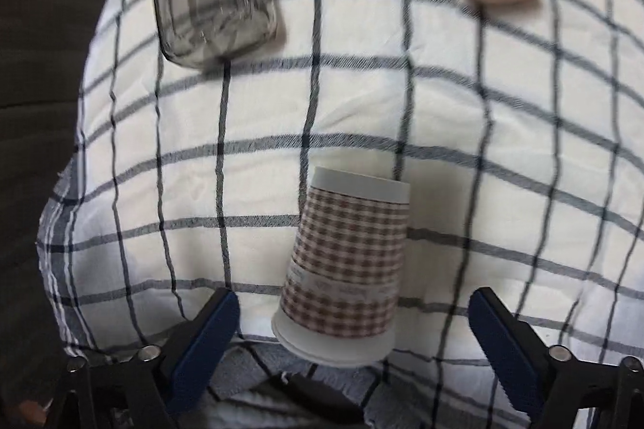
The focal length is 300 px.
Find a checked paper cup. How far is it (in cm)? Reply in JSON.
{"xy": [348, 267], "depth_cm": 13.4}
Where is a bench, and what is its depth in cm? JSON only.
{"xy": [518, 146], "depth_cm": 16.7}
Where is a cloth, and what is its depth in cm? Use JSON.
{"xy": [261, 185], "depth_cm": 19.0}
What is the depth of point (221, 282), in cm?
21.3
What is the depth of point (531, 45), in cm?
14.9
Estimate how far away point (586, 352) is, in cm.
18.3
